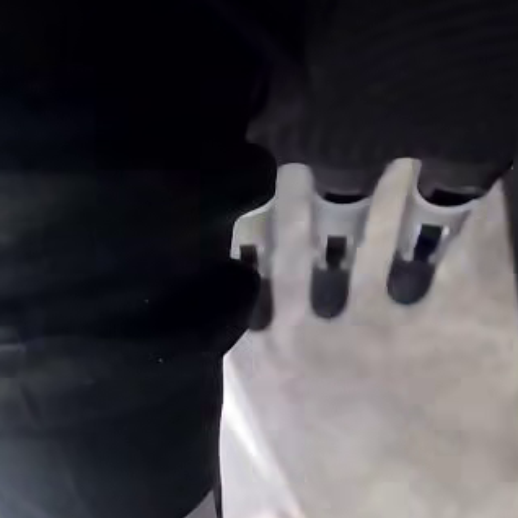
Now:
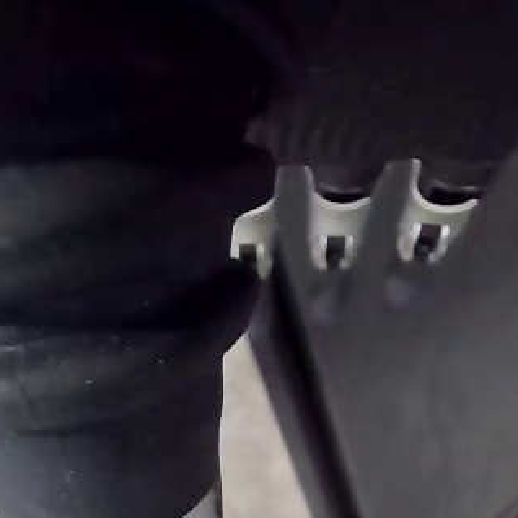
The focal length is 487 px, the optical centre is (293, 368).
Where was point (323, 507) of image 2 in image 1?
out of view
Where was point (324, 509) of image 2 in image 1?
out of view
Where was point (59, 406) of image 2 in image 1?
on the gripper
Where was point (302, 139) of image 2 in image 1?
on the gripper
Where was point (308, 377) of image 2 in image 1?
out of view
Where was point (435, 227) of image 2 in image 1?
on the gripper
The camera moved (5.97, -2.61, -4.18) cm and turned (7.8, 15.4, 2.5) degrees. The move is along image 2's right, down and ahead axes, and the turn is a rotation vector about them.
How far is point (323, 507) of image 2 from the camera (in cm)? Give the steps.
Same point in image 1: out of view, so can't triangulate
Depth by eye ≈ 37.6 cm
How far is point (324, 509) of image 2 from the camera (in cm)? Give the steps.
Same point in image 1: out of view, so can't triangulate
Depth by eye ≈ 37.7 cm
